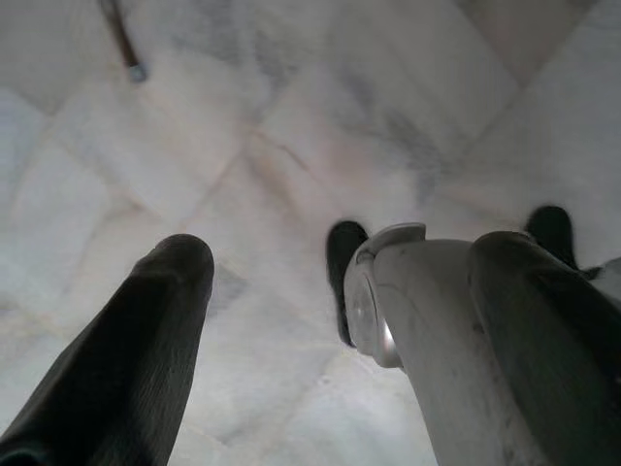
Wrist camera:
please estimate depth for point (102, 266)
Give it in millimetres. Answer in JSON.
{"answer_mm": 603}
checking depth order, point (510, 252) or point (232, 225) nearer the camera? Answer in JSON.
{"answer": "point (510, 252)"}
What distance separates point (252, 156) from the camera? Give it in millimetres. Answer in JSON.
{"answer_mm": 588}
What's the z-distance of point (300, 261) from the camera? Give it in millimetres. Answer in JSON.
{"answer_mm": 595}
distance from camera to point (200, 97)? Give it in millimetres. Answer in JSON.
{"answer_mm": 583}
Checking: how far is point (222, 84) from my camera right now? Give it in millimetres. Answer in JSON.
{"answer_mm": 582}
